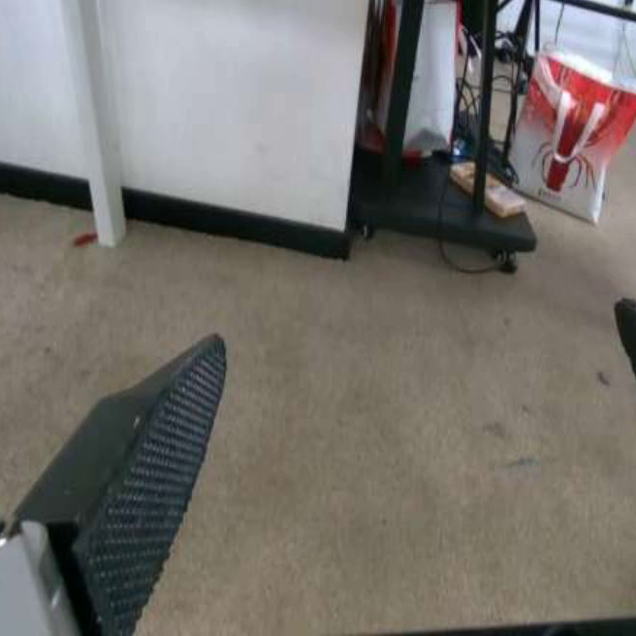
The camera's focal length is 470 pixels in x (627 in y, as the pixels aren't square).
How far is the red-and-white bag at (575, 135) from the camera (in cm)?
118.0
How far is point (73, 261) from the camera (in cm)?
79.2
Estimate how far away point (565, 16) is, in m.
2.595
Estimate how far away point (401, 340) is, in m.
0.808
